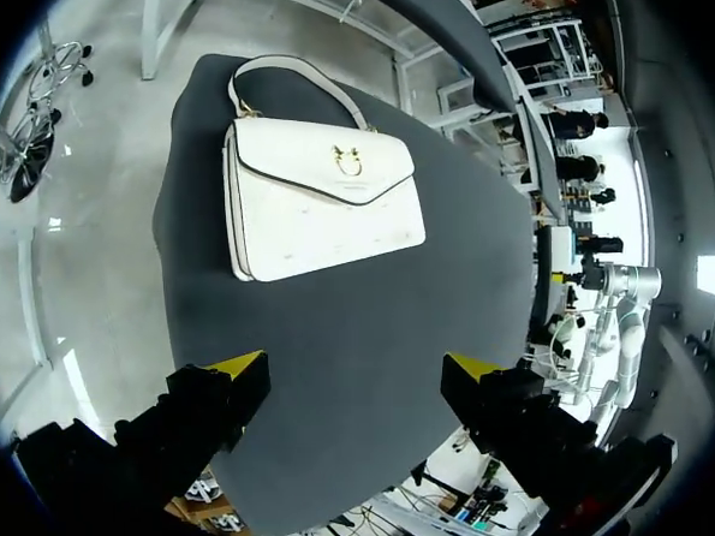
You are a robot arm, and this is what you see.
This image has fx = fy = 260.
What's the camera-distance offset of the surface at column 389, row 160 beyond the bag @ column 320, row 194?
about 0.048 m
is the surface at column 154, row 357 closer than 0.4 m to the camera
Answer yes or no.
no
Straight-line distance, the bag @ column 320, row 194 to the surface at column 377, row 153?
about 0.083 m
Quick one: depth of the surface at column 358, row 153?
about 0.218 m
